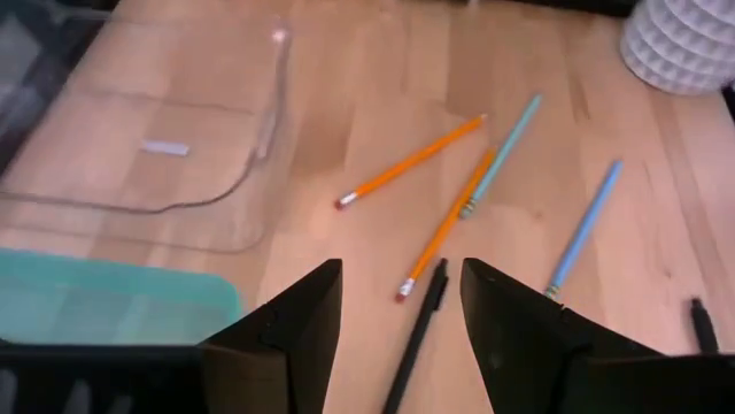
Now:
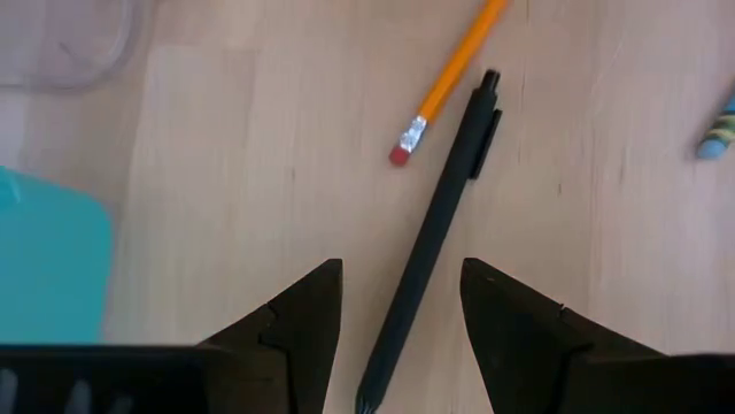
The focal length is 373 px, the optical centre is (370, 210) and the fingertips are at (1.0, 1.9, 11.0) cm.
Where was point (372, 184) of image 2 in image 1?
[384, 311]
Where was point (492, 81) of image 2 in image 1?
[445, 263]
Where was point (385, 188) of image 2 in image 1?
[391, 313]
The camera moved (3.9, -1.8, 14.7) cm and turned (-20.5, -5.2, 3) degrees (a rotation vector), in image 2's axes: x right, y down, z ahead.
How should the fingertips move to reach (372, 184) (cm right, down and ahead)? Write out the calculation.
In image 1: (384, 311)
Lens distortion: small
With the camera's turn undone = (384, 311) rotated by (20.5, 5.2, -3) degrees = (419, 174)
Parallax in x = 419 − 372 = 47 px
Pixels from centre = 419 − 370 = 49 px
Depth = (focal length × move right − pixels from centre × move ahead) / parallax = (373 × 3.9 − 49 × 14.7) / 47 = (1454.7 − 720.3) / 47 = 734.4 / 47 = 15.6 cm
Right of the camera = (x − centre x) × depth / focal length = (372 − 370) × 15.6 / 373 = 0.1 cm
Down from the camera = (y − centre y) × depth / focal length = (184 − 210) × 15.6 / 373 = -1.1 cm
From the fingertips = (right, down, depth) − fingertips = (0.1, -1.1, 15.6) − (1.0, 1.9, 11.0) = (-0.9, -3.0, 4.6) cm
Is that point where the fingertips would close? no
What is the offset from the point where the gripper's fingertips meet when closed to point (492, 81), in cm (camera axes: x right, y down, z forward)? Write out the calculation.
In image 1: (445, 263)
Lens distortion: small
With the camera's turn undone = (445, 263) rotated by (20.5, 5.2, -3) degrees = (482, 122)
Parallax in y = 122 − 81 = 41 px
Pixels from centre = 122 − 210 = -88 px
Depth = (focal length × move down − pixels from centre × move ahead) / parallax = (373 × (-1.8) − (-88) × 14.7) / 41 = (-671.4 − (-1293.6)) / 41 = 622.2 / 41 = 15.2 cm
Right of the camera = (x − centre x) × depth / focal length = (492 − 370) × 15.2 / 373 = 5.0 cm
Down from the camera = (y − centre y) × depth / focal length = (81 − 210) × 15.2 / 373 = -5.3 cm
From the fingertips = (right, down, depth) − fingertips = (5.0, -5.3, 15.2) − (1.0, 1.9, 11.0) = (4.0, -7.2, 4.2) cm
Is that point where the fingertips would close? no
